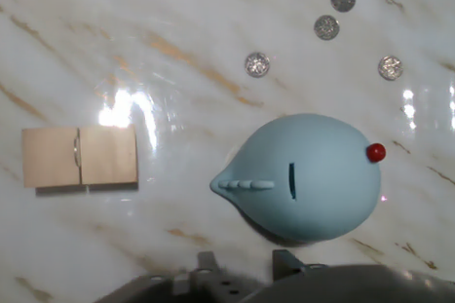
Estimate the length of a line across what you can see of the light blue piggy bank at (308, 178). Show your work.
Actual size ≈ 11.2 cm
Edges: (253, 134), (361, 221)
Size in pixels = sqrt((361 - 253)^2 + (221 - 134)^2) = 139 px
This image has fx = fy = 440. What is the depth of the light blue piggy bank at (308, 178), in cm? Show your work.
Distance from the camera = focal length * actual size / size in pixels = 440 * 11.2 / 139 = 35.5 cm
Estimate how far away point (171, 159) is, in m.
0.426
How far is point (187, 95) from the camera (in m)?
0.431
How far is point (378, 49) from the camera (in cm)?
44.4
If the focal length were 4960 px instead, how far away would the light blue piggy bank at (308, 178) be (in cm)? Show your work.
Distance from the camera = focal length * actual size / size in pixels = 4960 * 11.2 / 139 = 399.7 cm
